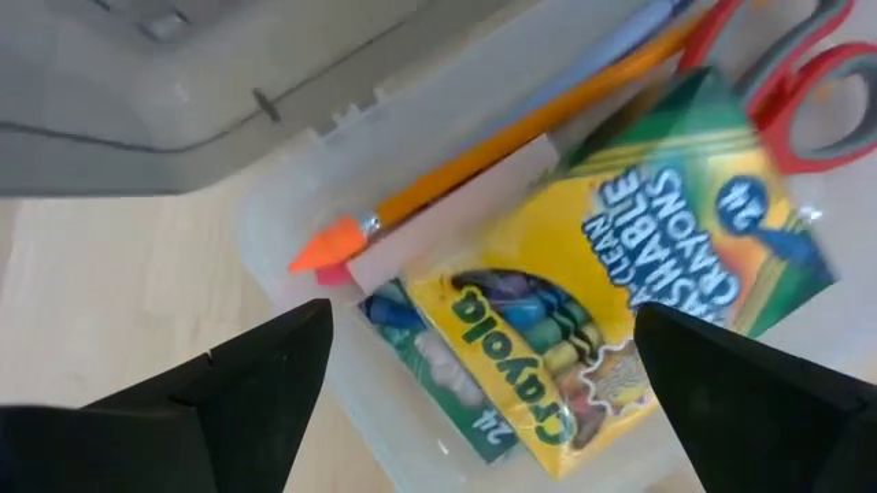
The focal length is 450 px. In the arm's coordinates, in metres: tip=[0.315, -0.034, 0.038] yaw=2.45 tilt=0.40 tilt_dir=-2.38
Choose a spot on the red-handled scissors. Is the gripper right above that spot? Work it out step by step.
Red-handled scissors: pixel (774, 88)
Going straight down, the gripper lands at: (464, 311)
Gap right in the image ≈ 0.105 m
Gap up in the image ≈ 0.077 m
Image right, in the arm's axes = (cos(yaw), sin(yaw)) = (cos(2.45), sin(2.45)) = (-0.770, 0.638)
Image up, in the arm's axes = (-sin(yaw), cos(yaw)) = (-0.638, -0.770)
Move = gap right × image right + gap up × image up = 0.105 × (-0.770, 0.638) + 0.077 × (-0.638, -0.770) = (-0.130, 0.008) m
New position = tip + move = (0.315, -0.034) + (-0.130, 0.008) = (0.185, -0.026) m
Length of the move = √((-0.130)² + 0.008²) = 0.130 m
Lined up (within 0.02 m)? 0.130 ≥ 0.02, so no
